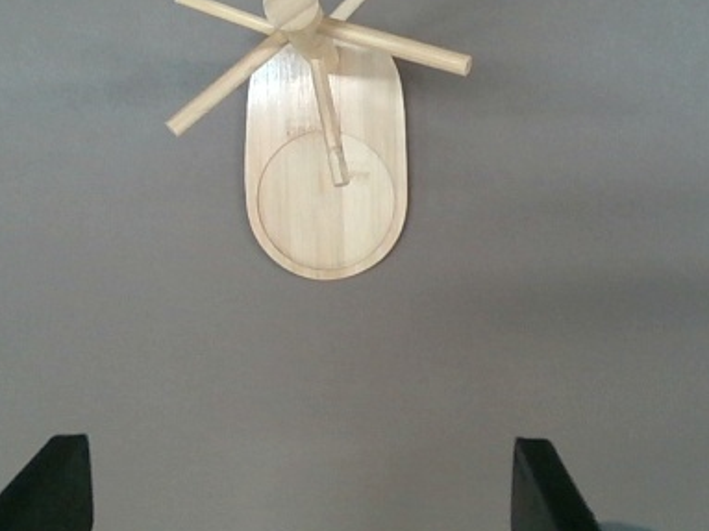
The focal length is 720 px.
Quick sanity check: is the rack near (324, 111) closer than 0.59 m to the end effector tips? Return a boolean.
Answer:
true
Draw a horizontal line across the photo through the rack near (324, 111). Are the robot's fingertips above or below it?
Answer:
below
